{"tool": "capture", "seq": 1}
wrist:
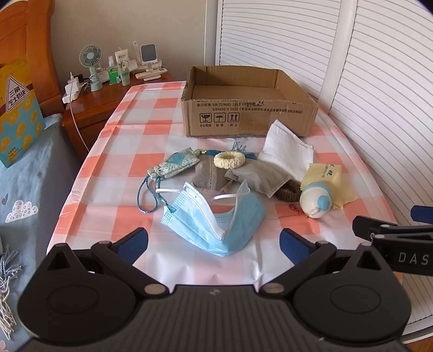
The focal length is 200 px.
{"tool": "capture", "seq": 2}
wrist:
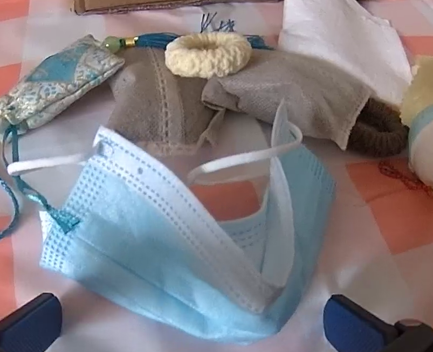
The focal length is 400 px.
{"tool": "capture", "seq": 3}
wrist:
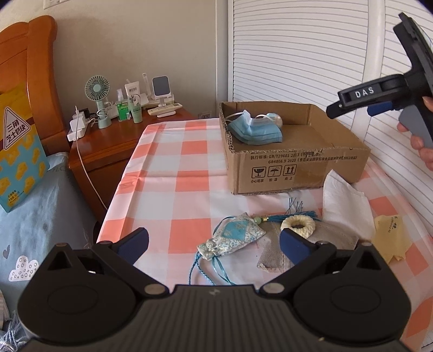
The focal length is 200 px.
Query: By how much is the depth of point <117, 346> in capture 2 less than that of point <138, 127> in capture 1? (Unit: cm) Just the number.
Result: 25.7
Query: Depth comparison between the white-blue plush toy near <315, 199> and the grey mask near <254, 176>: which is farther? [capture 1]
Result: grey mask
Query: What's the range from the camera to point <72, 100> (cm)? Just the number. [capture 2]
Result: 18.7
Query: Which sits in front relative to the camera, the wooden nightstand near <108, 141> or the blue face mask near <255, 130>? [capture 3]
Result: blue face mask
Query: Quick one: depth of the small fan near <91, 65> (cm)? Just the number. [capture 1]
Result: 62.7
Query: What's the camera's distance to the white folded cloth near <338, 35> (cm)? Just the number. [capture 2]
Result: 24.4
